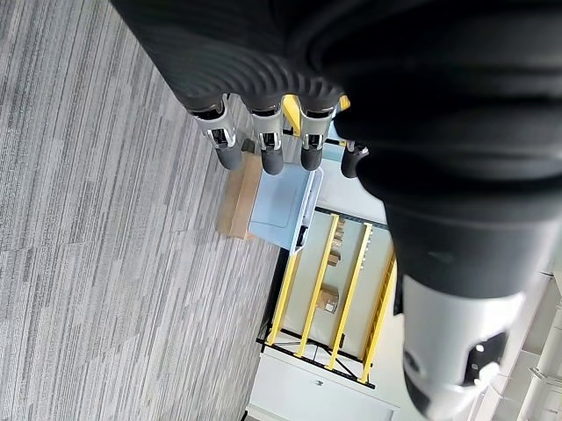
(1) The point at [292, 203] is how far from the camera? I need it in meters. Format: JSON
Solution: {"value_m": 1.142}
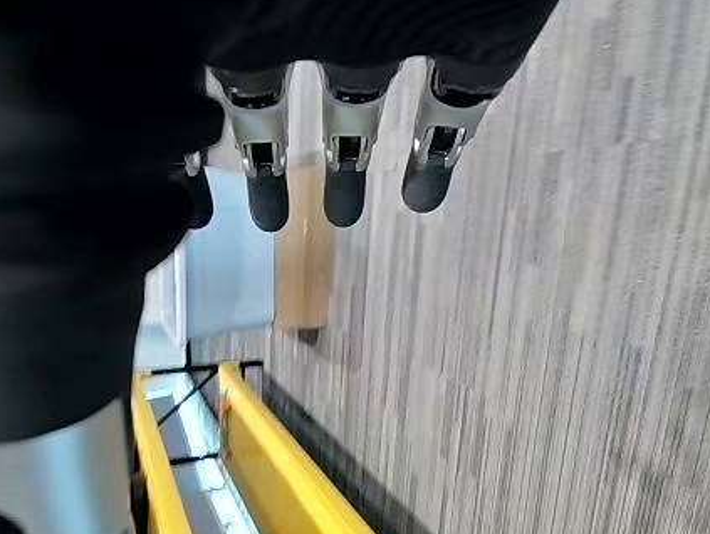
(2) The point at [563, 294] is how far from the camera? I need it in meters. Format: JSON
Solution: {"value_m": 0.701}
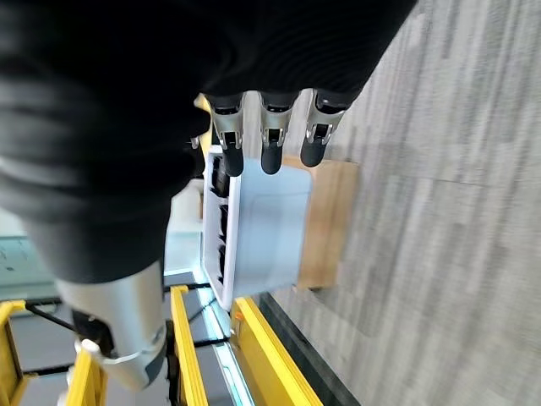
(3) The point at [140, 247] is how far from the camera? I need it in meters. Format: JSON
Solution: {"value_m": 0.065}
